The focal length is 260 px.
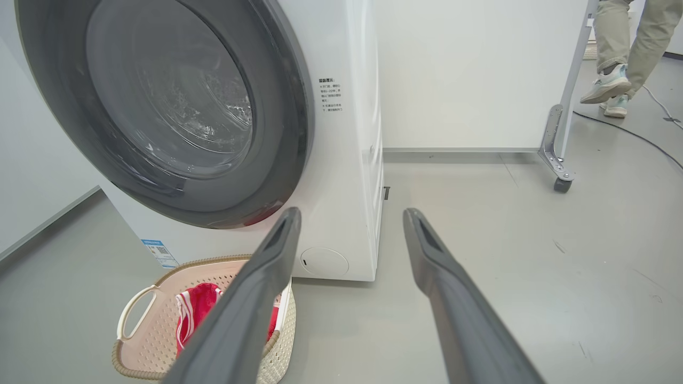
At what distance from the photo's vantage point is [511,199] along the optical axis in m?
0.800

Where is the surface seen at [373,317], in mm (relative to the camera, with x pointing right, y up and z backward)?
(69, -261, -540)

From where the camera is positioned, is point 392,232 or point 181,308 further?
point 392,232

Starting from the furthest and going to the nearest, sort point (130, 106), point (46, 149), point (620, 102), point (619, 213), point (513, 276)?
point (620, 102)
point (46, 149)
point (619, 213)
point (513, 276)
point (130, 106)

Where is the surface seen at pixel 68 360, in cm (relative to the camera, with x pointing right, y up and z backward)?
(-58.7, -36.9, -53.1)

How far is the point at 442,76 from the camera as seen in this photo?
0.815 meters

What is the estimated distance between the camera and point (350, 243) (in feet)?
1.683

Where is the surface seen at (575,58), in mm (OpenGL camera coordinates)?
(659, 368, -711)

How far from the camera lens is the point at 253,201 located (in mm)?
427

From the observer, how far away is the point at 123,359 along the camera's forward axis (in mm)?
387

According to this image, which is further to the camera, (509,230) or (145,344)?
(509,230)

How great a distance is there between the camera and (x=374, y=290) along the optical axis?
591 millimetres

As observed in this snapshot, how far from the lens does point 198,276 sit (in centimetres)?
54.4

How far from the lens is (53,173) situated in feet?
2.982

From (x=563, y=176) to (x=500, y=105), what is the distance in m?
0.284

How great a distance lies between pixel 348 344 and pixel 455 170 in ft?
2.364

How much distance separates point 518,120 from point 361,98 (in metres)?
0.740

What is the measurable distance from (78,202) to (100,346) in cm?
72.5

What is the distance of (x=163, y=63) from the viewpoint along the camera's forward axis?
40.3 cm

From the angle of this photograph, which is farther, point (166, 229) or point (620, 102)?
point (620, 102)

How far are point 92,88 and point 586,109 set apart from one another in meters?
1.860

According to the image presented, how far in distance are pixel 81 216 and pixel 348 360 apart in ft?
3.978

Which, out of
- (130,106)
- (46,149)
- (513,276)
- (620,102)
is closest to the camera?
(130,106)
